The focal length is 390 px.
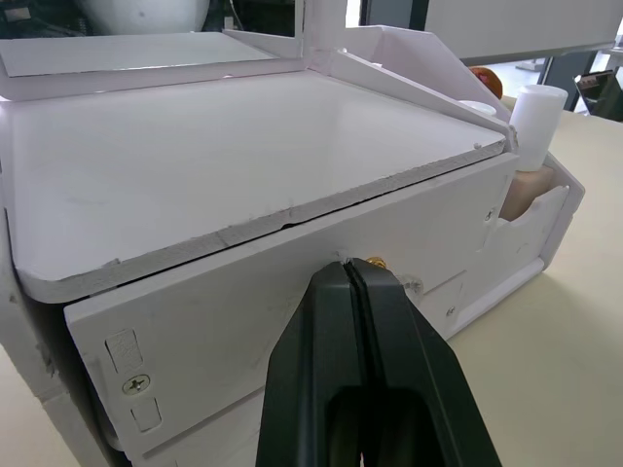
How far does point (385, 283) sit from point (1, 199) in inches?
3.52

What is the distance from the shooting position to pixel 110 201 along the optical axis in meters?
0.09

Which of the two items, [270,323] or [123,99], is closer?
[270,323]

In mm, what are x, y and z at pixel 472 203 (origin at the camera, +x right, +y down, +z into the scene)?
(58, -10, 138)

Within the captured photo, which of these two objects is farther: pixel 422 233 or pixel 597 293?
pixel 597 293

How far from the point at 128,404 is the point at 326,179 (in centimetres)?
7.1

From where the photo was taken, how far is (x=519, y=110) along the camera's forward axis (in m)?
0.22

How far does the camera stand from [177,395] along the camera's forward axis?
0.09 meters

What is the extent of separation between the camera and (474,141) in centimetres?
13.4

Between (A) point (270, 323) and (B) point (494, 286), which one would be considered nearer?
(A) point (270, 323)

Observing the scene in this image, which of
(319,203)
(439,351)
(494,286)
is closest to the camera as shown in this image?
(439,351)

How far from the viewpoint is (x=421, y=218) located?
11.8 centimetres

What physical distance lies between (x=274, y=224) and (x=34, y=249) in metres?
0.05

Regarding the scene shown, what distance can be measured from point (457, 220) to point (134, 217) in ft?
0.34

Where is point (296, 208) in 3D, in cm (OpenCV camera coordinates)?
(-0.4, -0.5, 9.0)

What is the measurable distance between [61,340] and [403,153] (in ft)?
0.33

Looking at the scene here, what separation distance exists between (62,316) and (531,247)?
255 millimetres

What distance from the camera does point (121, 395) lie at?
8.1 centimetres

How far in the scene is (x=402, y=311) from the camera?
75 mm

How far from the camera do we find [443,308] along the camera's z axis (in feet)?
0.56

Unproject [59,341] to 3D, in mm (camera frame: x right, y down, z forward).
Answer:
(-50, 22, 75)

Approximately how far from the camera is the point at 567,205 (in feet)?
0.79

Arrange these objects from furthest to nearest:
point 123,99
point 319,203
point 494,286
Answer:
point 494,286
point 123,99
point 319,203
